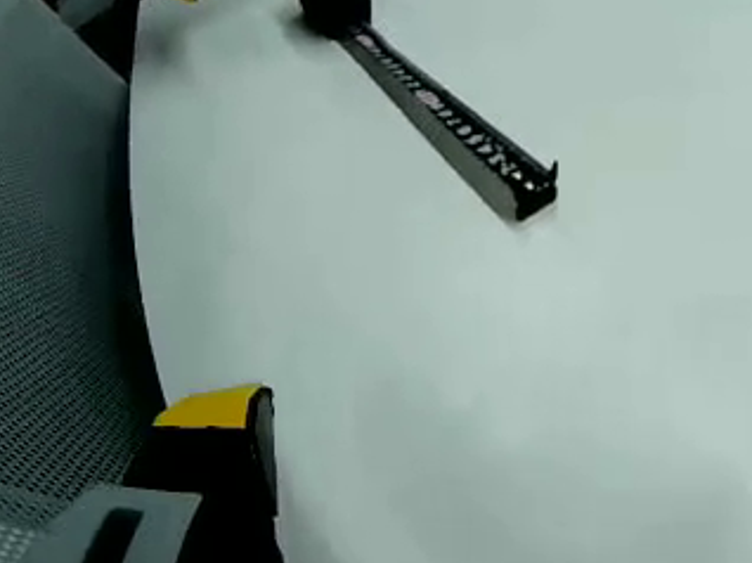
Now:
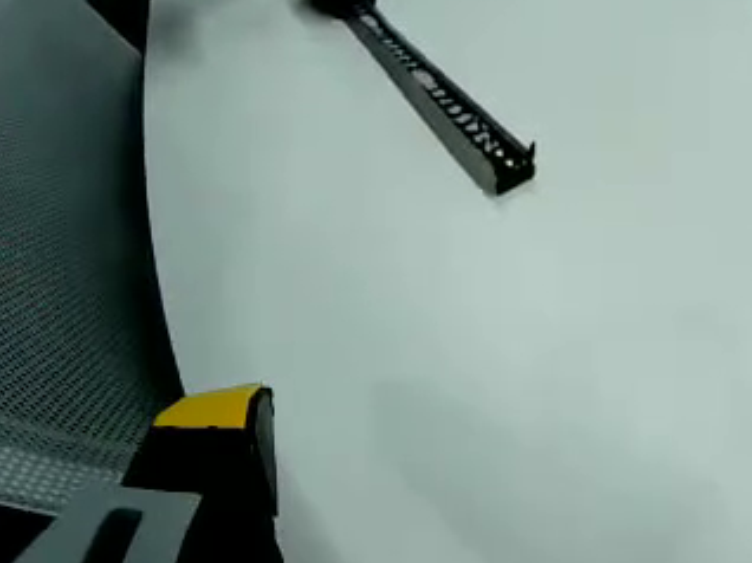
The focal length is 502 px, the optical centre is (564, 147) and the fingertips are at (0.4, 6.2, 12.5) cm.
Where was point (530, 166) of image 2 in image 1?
[552, 188]
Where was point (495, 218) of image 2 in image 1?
[511, 239]
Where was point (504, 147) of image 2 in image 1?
[523, 169]
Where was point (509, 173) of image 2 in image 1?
[530, 197]
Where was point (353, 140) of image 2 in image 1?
[354, 165]
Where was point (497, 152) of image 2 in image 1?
[515, 175]
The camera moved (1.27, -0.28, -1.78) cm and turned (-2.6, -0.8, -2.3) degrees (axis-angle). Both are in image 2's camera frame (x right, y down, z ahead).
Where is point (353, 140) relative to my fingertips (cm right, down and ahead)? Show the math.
Same point in image 1: (354, 165)
Lens distortion: small
Without the rotation = (354, 165) rotated by (2.6, 0.8, 2.3) degrees = (362, 134)
Shift in x = 362 − 353 = 9 px, too small to triangulate
Estimated depth ≈ 27.3 cm
Right of the camera ≈ -12.2 cm
Down from the camera ≈ -0.4 cm
From the fingertips = (right, down, depth) − fingertips = (-12.2, -0.4, 27.3) − (0.4, 6.2, 12.5) = (-12.6, -6.6, 14.8) cm
Between the fingers? no
